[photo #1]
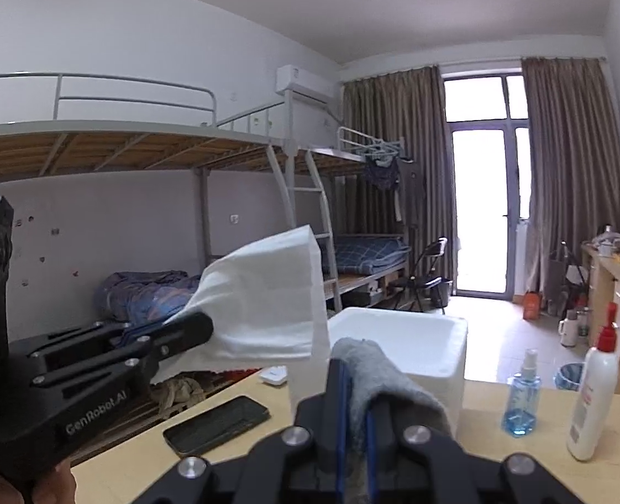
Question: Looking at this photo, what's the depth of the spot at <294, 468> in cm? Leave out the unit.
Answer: 7

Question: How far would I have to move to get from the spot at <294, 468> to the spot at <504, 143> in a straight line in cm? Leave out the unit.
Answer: 396

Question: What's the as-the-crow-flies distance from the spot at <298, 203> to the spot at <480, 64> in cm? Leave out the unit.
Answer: 267

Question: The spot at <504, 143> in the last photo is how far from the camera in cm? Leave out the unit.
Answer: 316

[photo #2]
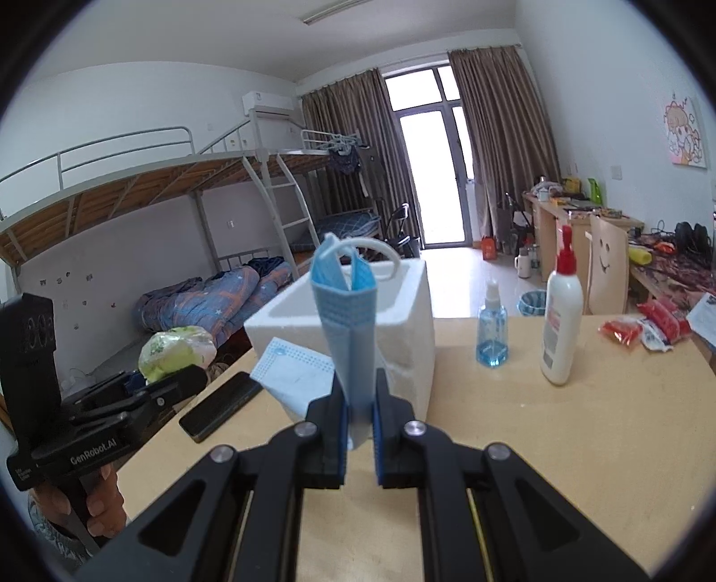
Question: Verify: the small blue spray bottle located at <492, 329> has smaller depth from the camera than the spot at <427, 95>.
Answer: Yes.

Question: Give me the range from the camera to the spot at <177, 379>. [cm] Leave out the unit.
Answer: 14

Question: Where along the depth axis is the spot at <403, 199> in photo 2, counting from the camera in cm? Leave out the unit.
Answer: 349

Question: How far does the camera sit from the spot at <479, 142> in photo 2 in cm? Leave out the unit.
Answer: 269

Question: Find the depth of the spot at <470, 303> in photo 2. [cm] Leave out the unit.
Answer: 209

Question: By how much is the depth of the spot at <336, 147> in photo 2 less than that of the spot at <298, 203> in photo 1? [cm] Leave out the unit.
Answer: 112

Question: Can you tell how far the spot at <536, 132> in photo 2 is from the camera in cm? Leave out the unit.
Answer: 228

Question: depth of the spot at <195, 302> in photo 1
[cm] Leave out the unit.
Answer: 21

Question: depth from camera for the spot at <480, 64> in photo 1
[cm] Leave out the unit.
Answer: 310

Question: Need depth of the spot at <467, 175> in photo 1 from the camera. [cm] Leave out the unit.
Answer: 348

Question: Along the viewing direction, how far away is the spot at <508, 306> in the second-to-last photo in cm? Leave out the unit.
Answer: 307

